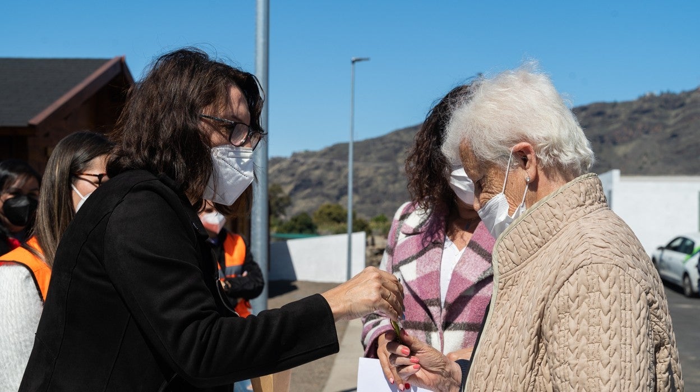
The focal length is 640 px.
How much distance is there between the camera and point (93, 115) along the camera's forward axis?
11.3 metres

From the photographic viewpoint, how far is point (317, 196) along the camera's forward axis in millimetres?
71250

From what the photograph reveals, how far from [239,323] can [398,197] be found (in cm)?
6561

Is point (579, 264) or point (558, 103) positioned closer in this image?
point (579, 264)

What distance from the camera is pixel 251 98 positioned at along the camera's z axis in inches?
84.4

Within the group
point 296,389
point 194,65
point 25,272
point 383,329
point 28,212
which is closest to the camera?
point 194,65

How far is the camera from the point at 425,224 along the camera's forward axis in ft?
10.1

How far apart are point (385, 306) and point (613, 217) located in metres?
0.68

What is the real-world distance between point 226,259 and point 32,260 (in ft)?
9.44

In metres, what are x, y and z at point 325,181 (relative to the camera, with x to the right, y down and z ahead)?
(-2.96, -1.81, 77.31)

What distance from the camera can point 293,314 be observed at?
170 cm

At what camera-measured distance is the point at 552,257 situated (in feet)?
5.43

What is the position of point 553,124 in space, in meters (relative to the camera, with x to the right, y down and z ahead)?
(0.61, -0.21, 1.89)

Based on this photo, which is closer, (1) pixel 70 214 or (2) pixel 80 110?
(1) pixel 70 214

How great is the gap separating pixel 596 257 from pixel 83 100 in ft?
32.6

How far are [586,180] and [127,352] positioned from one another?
1.31 m

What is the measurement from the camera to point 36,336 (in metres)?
1.71

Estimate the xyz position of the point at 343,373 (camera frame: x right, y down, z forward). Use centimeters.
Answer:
(-8, 222, 797)

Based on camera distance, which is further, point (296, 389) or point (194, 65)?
point (296, 389)

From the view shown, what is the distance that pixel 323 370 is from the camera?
8242 mm

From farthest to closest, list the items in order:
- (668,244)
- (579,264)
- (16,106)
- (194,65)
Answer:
(668,244) → (16,106) → (194,65) → (579,264)

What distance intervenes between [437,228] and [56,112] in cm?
774

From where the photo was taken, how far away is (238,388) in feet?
8.78
